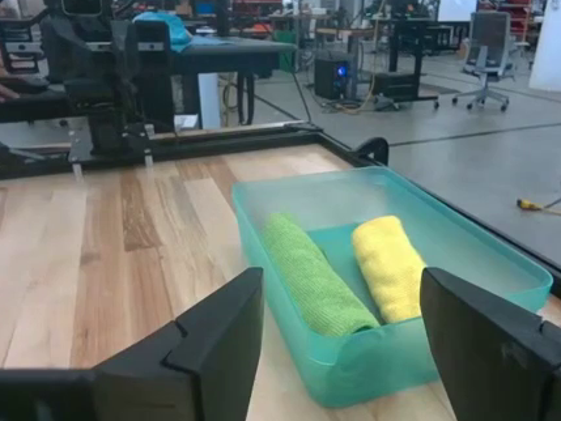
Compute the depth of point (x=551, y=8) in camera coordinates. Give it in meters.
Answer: 4.791
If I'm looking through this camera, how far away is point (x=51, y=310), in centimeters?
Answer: 37.3
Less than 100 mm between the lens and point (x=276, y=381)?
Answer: Nope
